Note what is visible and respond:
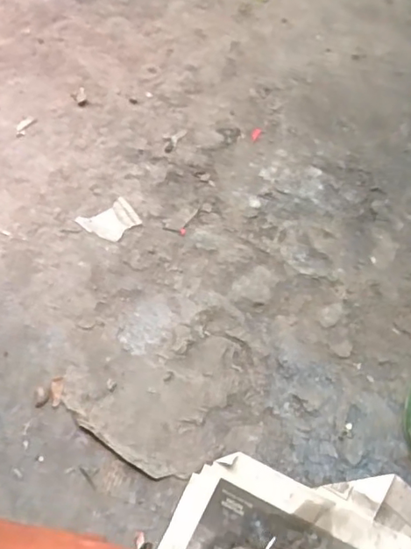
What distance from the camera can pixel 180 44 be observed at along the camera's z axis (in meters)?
0.76

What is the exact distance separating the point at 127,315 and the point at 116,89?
0.31 meters

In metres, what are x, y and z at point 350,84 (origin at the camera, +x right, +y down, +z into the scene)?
(0.189, -0.247, 0.724)

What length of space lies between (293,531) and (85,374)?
0.23m

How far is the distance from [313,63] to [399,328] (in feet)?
1.27

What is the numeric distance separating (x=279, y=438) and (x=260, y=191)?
27.7 centimetres

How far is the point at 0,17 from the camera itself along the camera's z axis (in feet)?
2.56

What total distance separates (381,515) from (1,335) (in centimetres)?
38.2

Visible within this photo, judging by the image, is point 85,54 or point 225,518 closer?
point 225,518

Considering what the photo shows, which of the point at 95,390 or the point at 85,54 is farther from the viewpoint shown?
the point at 85,54

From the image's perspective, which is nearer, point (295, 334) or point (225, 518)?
point (225, 518)

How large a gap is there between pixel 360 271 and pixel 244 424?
20.4 cm

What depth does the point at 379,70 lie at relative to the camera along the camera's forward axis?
2.408 feet

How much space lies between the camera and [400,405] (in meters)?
0.50

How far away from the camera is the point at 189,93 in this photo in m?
0.71

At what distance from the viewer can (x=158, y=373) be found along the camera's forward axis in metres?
0.52

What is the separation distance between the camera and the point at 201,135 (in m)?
0.67

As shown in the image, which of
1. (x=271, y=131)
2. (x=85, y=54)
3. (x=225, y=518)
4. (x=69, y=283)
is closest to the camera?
(x=225, y=518)

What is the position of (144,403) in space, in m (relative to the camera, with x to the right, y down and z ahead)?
(-0.055, 0.118, 0.503)

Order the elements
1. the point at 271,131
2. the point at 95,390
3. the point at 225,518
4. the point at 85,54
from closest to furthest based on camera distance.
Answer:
the point at 225,518 < the point at 95,390 < the point at 271,131 < the point at 85,54

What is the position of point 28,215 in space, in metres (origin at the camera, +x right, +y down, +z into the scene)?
(-0.188, -0.062, 0.615)

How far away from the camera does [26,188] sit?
0.63 metres

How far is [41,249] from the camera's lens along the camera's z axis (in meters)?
0.59
